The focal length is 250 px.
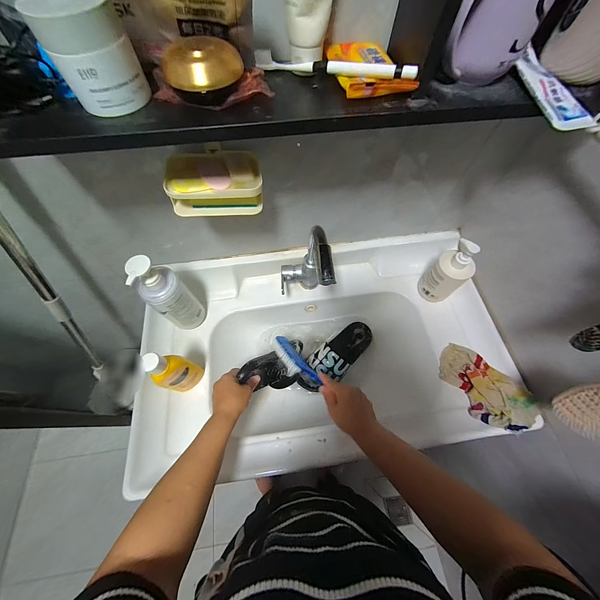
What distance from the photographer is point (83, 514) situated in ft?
3.942

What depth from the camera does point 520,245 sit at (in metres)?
0.530

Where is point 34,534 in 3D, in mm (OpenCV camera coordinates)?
(-1170, 1036, 1123)

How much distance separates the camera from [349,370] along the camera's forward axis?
2.208ft

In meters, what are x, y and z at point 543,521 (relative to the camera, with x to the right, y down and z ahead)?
(0.544, 0.495, 0.569)

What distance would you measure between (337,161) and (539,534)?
95.1cm

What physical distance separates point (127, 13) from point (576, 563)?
1126mm

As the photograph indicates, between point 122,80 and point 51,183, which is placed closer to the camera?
point 122,80

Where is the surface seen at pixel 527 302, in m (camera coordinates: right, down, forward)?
(0.469, 0.005, 0.524)

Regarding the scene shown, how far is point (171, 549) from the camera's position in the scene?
0.957 ft

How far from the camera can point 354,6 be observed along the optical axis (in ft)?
0.927

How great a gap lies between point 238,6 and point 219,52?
52 mm

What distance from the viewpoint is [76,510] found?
1.197 m

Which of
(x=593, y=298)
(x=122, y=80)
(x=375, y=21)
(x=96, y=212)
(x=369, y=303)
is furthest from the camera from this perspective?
(x=369, y=303)

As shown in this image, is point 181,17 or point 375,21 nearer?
point 181,17

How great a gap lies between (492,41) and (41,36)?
1.349 ft

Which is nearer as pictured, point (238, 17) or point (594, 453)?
point (238, 17)

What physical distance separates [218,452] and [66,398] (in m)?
1.537

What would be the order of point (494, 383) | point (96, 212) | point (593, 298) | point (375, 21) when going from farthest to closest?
point (494, 383) > point (96, 212) > point (593, 298) > point (375, 21)

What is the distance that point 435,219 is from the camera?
0.678 m

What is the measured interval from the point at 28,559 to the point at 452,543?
1.761m

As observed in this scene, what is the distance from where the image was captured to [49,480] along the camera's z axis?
1186mm

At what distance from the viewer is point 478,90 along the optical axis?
287 mm
